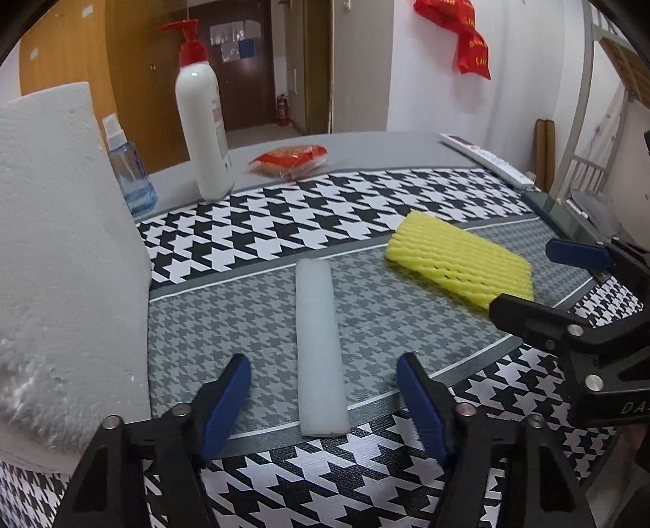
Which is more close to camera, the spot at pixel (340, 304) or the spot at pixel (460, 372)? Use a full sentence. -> The nearer to the camera, of the spot at pixel (340, 304) and the spot at pixel (460, 372), is the spot at pixel (460, 372).
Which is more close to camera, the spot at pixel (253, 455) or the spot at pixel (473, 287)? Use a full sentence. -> The nearer to the camera, of the spot at pixel (253, 455) and the spot at pixel (473, 287), is the spot at pixel (253, 455).
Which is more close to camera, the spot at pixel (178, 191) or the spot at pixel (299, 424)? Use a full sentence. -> The nearer to the camera, of the spot at pixel (178, 191) and the spot at pixel (299, 424), is the spot at pixel (299, 424).
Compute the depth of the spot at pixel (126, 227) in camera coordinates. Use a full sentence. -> Relative to the camera, the spot at pixel (126, 227) sits at a depth of 12.6 cm.
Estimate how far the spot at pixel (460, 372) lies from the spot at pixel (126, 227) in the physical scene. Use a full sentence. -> The distance from the spot at pixel (126, 227) to the spot at pixel (460, 372) is 21.3 cm.
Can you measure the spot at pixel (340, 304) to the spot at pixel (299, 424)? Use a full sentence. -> A string stretched from the spot at pixel (340, 304) to the spot at pixel (299, 424) would measure 7.5 cm.
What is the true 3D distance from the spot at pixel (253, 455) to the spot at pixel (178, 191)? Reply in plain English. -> Straight-line distance, the spot at pixel (253, 455) to the spot at pixel (178, 191): 29.6 cm.
